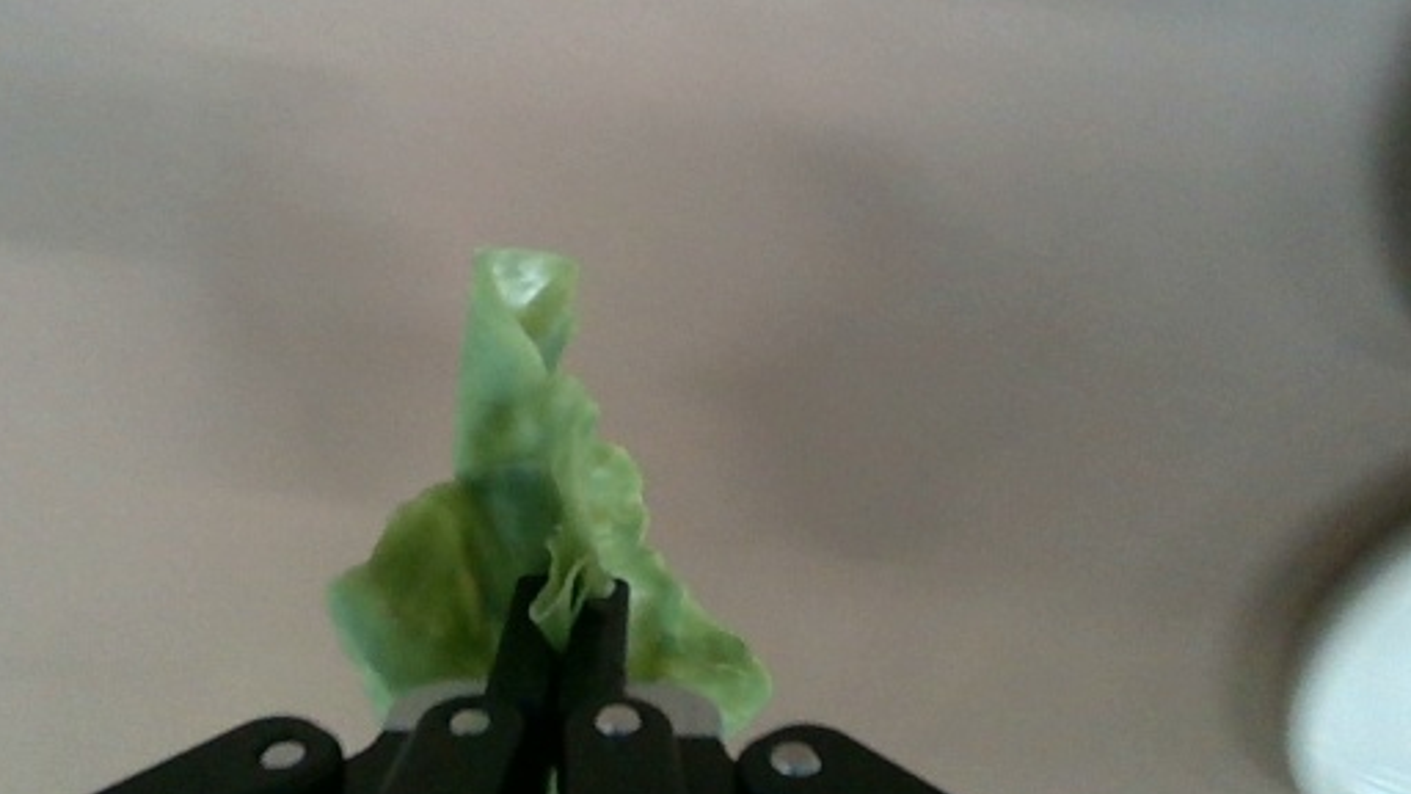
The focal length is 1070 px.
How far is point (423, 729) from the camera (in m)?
0.119
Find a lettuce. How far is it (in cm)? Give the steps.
Position in the image: (538, 497)
Endpoints: (335, 620), (641, 475)
Apparent span = √((641 − 335)² + (620 − 475)²) = 339 px
True span ≈ 5.2 cm
Distance = focal length × true span / apparent span = 1070 × 5.2 / 339 = 16.4 cm
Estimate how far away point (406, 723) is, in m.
0.121
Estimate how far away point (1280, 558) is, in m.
0.347
